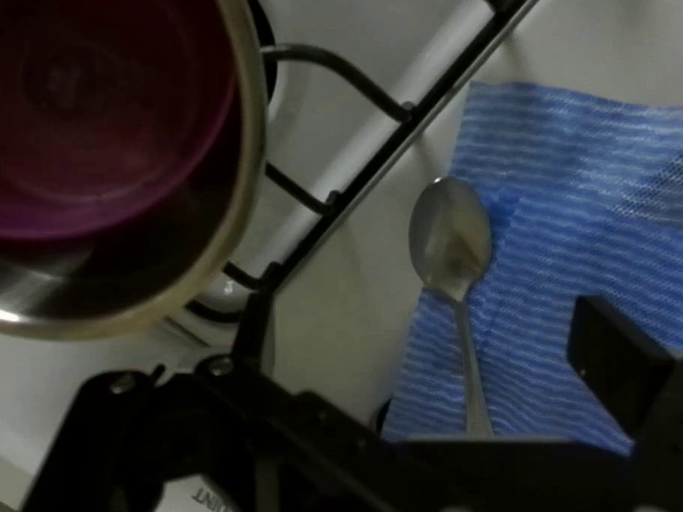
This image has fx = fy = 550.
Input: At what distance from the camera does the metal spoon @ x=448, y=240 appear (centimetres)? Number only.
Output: 27.2
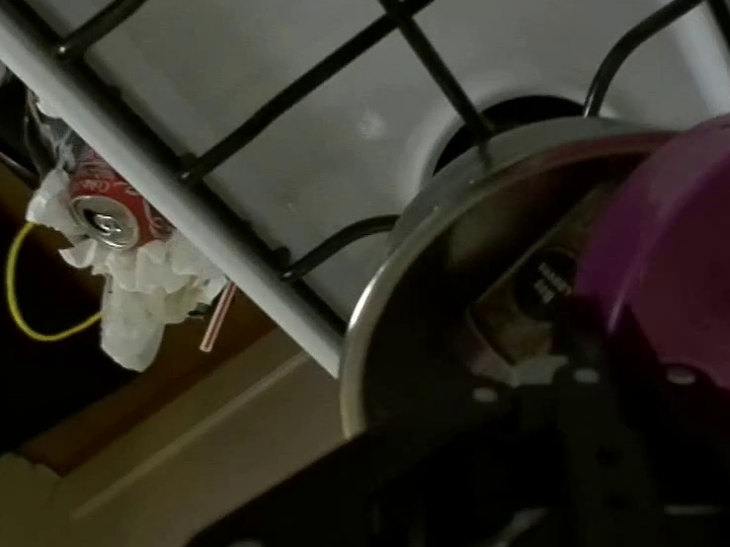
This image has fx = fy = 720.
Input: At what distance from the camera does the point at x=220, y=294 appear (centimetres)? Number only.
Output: 63.5
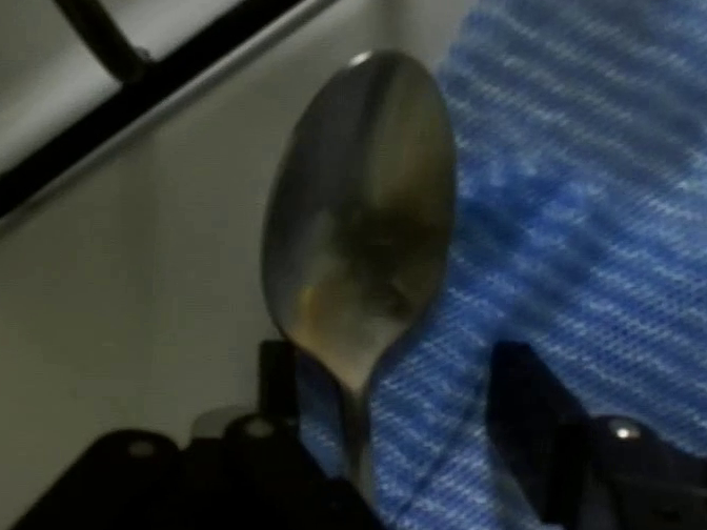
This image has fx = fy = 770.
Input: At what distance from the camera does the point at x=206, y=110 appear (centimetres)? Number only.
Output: 15.5
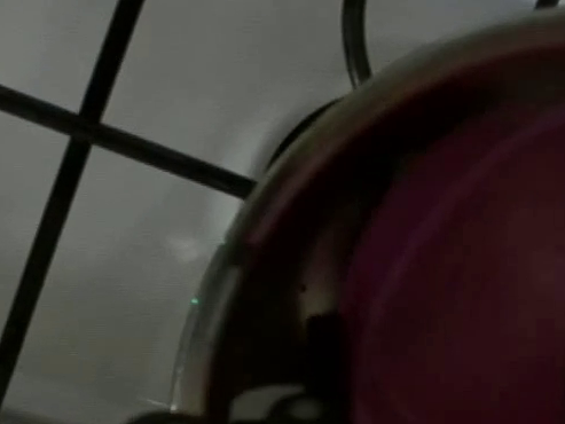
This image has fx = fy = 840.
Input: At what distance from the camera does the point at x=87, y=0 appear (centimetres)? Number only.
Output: 28.7
